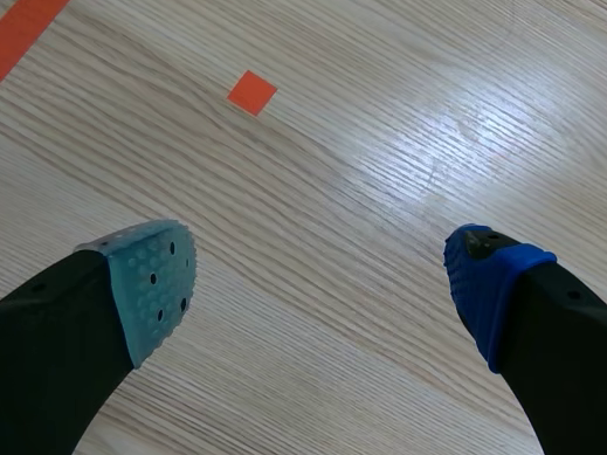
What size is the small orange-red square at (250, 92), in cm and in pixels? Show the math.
True span: about 2.0 cm
Edges: (236, 83), (267, 103)
Span in pixels = sqrt((267 - 236)^2 + (103 - 83)^2) = 37 px
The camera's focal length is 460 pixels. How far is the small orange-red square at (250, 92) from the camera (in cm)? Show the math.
Depth = focal length * true span / span in pixels = 460 * 2.0 / 37 = 24.9 cm
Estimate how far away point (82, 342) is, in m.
0.085
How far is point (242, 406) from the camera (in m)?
0.225
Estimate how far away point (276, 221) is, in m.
0.243
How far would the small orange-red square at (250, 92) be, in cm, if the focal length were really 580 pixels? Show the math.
Depth = focal length * true span / span in pixels = 580 * 2.0 / 37 = 31.4 cm
